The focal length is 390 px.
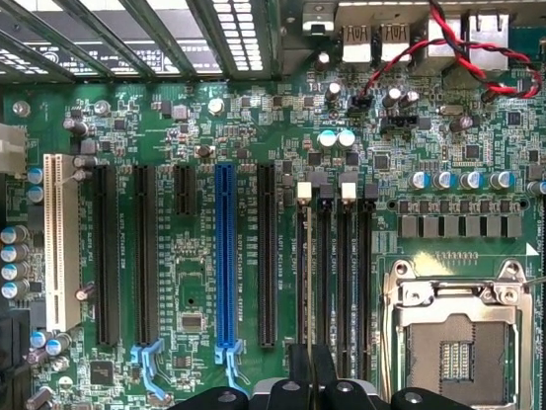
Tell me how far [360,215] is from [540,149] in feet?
0.320

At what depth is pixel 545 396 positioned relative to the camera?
0.631ft

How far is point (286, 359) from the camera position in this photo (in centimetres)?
19.9

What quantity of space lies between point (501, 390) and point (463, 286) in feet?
0.189

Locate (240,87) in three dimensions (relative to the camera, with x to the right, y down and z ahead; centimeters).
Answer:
(-1.6, -6.0, 19.9)

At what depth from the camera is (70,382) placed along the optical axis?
0.663ft

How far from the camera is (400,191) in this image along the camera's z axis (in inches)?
7.71

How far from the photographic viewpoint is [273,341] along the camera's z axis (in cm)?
19.6

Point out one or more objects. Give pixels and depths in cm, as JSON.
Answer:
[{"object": "processor socket", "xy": [458, 350], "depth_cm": 19.3}, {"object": "white end clips", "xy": [305, 192], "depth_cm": 17.9}]

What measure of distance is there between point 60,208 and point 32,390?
10.0cm

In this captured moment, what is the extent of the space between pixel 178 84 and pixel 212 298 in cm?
11.1

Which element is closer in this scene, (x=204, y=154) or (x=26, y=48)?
(x=26, y=48)

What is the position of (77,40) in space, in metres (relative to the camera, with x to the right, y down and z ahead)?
(-0.101, -0.085, 0.203)

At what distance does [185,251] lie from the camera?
7.90 inches

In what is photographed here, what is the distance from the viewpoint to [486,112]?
0.194 meters

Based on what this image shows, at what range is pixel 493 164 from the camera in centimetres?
19.4

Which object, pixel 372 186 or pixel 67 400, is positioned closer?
pixel 372 186
